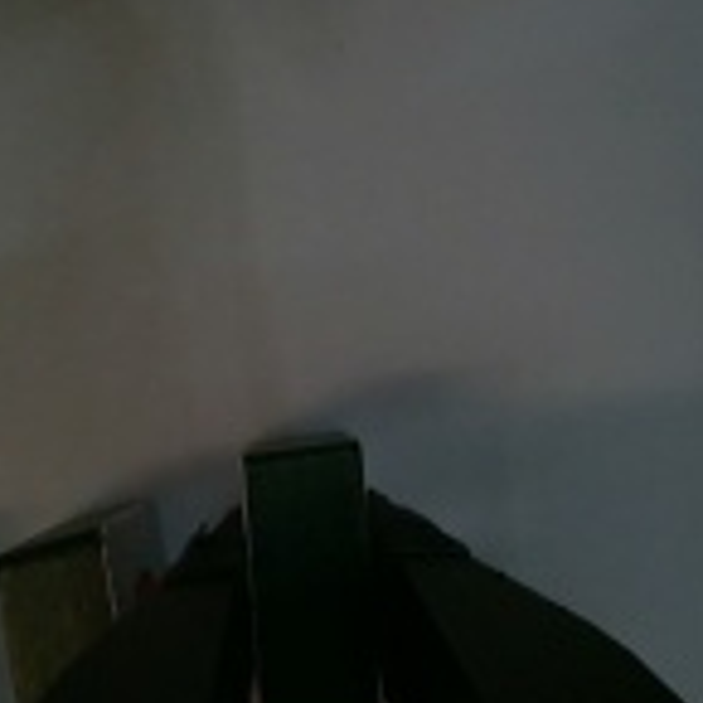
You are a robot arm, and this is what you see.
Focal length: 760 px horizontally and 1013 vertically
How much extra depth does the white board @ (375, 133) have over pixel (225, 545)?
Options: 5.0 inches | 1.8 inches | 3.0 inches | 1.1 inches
1.8 inches
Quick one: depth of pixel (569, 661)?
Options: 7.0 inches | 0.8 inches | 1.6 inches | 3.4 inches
3.4 inches
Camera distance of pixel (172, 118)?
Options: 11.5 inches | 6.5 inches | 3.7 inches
6.5 inches
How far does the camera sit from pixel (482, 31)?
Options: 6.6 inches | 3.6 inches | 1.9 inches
6.6 inches
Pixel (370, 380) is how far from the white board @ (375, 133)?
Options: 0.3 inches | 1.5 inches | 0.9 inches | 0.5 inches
1.5 inches
